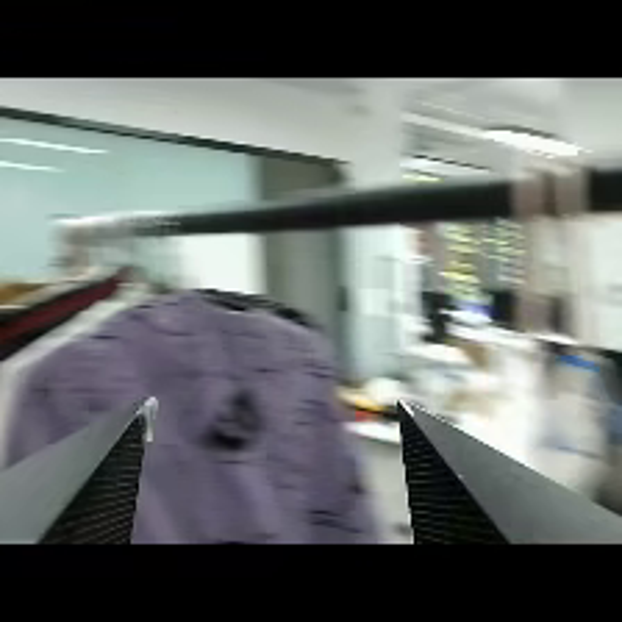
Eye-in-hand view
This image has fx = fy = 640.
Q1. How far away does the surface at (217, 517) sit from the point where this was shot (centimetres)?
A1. 74.0 centimeters

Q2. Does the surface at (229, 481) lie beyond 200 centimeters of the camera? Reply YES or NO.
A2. NO

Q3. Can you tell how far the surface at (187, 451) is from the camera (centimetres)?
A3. 74.5 centimeters

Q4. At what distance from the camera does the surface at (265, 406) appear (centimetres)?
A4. 78.4 centimeters

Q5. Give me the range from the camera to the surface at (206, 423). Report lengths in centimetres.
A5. 75.7 centimeters

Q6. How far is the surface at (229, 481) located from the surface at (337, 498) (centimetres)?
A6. 14.4 centimeters

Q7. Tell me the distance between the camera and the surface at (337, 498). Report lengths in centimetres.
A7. 79.7 centimeters

